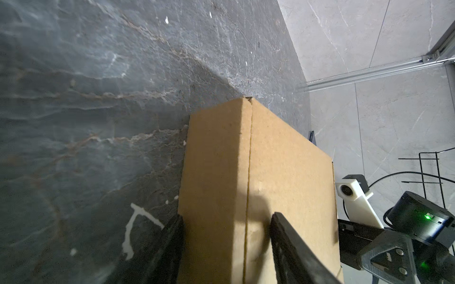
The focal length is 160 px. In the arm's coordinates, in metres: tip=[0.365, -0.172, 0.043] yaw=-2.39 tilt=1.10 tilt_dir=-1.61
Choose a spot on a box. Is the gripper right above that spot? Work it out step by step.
Box: at (256, 170)
Spot straight below the gripper: (225, 226)
Error right in the image ≈ 0.007 m
Error up in the image ≈ 0.031 m
Image right, in the arm's axes = (cos(yaw), sin(yaw)) = (cos(-2.39), sin(-2.39)) = (-0.731, -0.683)
Image up, in the arm's axes = (-sin(yaw), cos(yaw)) = (0.683, -0.731)
Move = error right × image right + error up × image up = 0.007 × (-0.731, -0.683) + 0.031 × (0.683, -0.731) = (0.016, -0.027) m
New position = tip + move = (0.365, -0.172) + (0.016, -0.027) = (0.381, -0.199) m
Distance to move = √(0.016² + (-0.027)²) = 0.031 m
Lined up (within 0.02 m)? 0.031 ≥ 0.02, so no
